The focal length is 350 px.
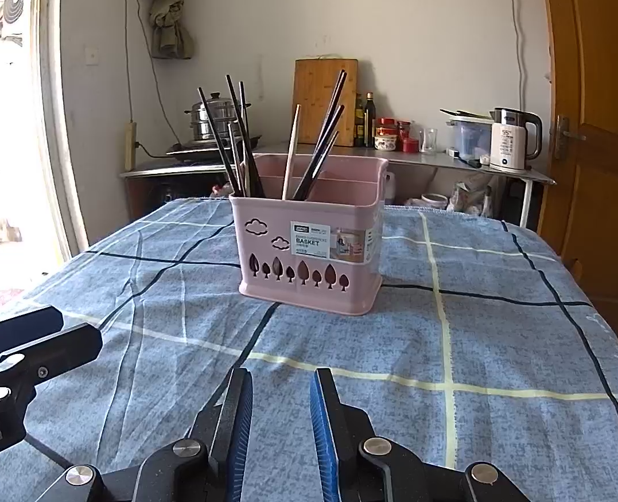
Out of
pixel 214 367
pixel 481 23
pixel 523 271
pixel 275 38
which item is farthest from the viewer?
pixel 275 38

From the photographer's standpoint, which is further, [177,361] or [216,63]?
[216,63]

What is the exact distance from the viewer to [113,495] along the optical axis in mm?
54

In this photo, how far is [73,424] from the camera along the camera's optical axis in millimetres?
196

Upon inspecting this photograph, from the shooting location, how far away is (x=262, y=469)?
0.182 metres

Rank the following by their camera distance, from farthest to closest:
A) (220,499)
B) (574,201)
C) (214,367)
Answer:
(574,201)
(214,367)
(220,499)

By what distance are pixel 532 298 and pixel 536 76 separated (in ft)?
5.239

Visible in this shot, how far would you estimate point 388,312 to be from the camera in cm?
33.9

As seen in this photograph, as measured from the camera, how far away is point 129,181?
1.510m

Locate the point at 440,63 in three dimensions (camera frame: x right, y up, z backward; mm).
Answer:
(638, 904, -1433)

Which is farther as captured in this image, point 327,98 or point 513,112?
point 327,98

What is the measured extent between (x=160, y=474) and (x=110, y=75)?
5.675 ft

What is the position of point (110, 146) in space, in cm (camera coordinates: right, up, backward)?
(-88.0, 50.3, -137.4)

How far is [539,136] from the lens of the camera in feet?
3.470

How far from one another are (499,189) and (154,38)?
188.5cm

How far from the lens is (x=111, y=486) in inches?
2.24

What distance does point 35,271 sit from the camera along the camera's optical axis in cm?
196.0

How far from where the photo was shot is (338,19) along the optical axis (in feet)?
4.811

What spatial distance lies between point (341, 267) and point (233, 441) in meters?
0.264

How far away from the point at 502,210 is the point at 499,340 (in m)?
1.464

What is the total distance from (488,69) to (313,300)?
164.0 cm

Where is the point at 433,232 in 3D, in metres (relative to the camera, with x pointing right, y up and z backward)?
(0.204, 0.033, -0.555)

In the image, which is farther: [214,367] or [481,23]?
[481,23]
